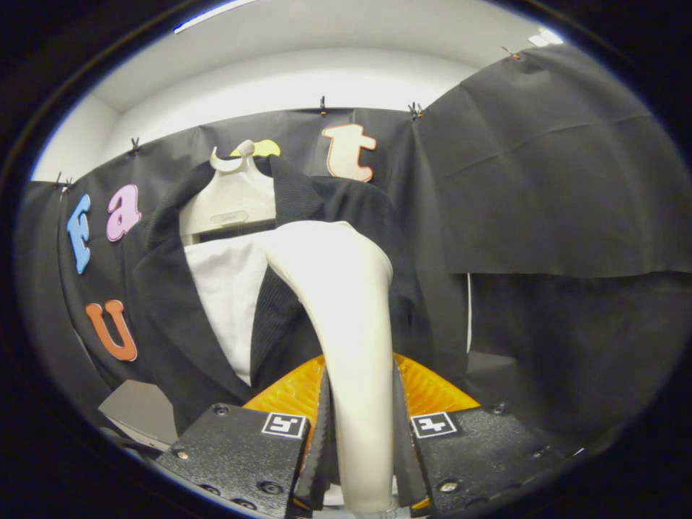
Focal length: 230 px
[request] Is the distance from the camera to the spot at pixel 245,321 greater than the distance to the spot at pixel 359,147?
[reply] no
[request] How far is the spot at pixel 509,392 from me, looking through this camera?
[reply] about 56.0 centimeters
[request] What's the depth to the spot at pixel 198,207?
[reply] about 24.6 centimeters
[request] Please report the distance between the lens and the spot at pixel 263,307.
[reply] about 21.4 centimeters
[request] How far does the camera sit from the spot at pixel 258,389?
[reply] about 20.5 centimeters
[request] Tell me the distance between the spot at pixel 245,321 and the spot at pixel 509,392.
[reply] about 93.8 centimeters
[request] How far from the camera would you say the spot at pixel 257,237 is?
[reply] about 24.2 centimeters
